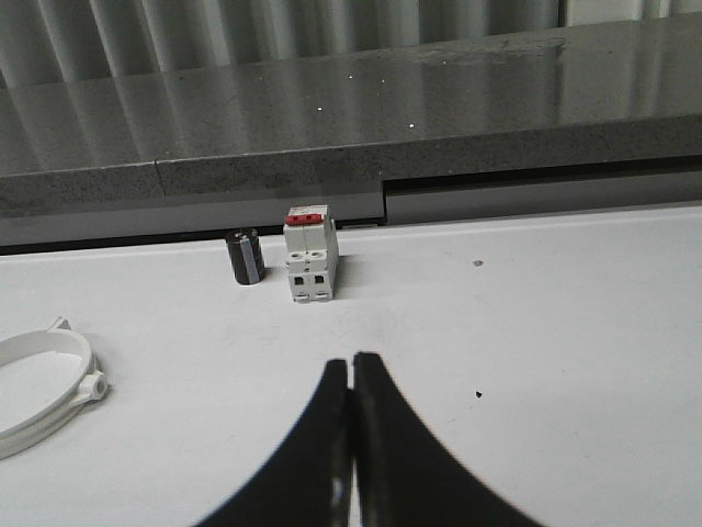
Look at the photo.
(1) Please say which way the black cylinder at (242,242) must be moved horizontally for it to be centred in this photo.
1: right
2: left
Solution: 1
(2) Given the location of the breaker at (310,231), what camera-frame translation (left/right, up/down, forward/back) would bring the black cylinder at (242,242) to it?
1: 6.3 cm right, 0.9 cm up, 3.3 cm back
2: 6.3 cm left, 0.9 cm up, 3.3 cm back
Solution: 1
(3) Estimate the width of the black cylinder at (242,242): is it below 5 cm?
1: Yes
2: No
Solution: 1
